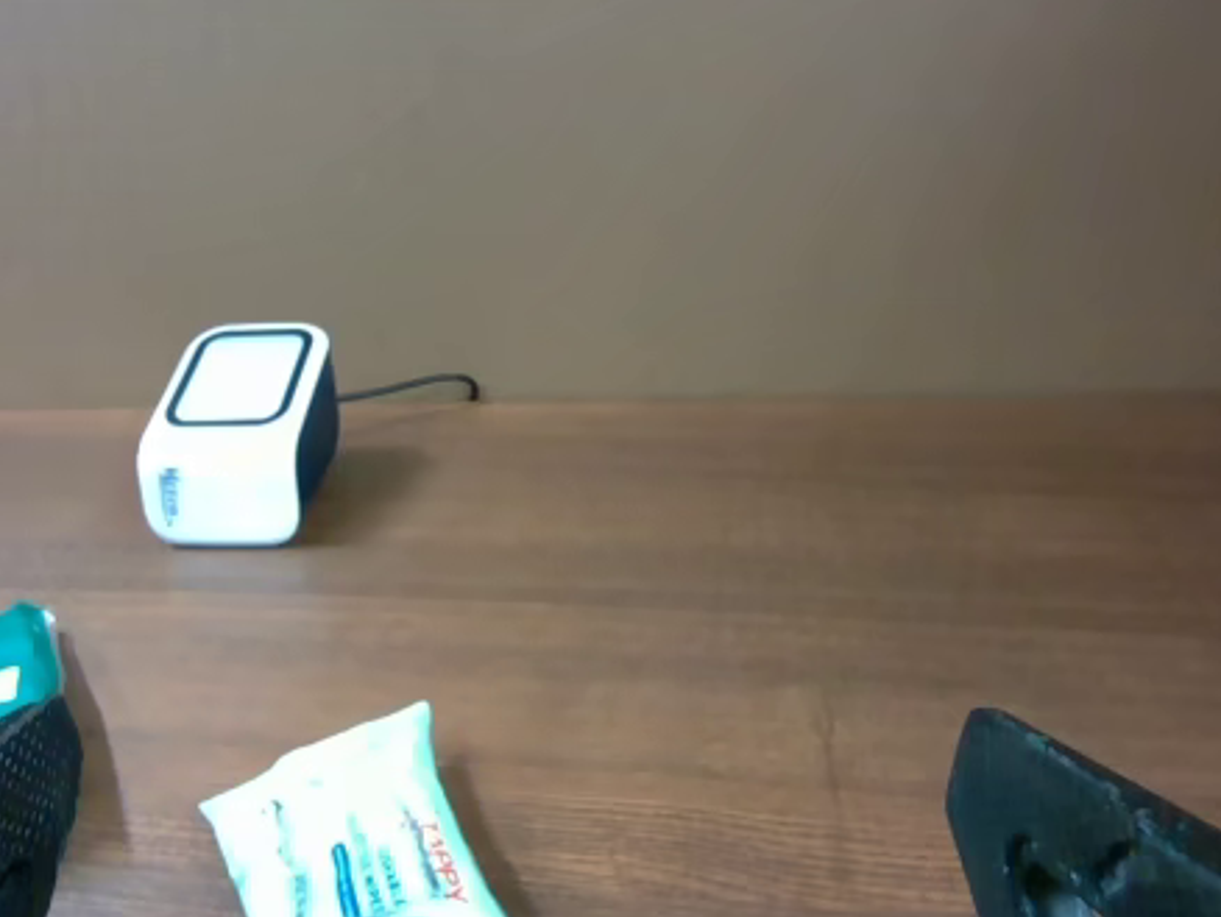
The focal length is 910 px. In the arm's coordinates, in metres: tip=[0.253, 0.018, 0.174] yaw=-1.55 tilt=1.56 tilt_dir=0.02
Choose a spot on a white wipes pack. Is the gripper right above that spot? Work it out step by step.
White wipes pack: at (363, 826)
Spot straight below the gripper: below the picture
Gap right in the picture ≈ -0.057 m
Gap up in the picture ≈ 0.126 m
Picture right, in the arm's axes = (cos(yaw), sin(yaw)) = (cos(-1.55), sin(-1.55)) = (0.021, -1.000)
Picture up, in the arm's axes = (-sin(yaw), cos(yaw)) = (1.000, 0.021)
Move = gap right × picture right + gap up × picture up = -0.057 × (0.021, -1.000) + 0.126 × (1.000, 0.021) = (0.125, 0.060) m
Goal = tip + move = (0.253, 0.018) + (0.125, 0.060) = (0.378, 0.078) m
Distance to move = √(0.125² + 0.060²) = 0.139 m
Lined up (within 0.02 m)? 0.139 ≥ 0.02, so no
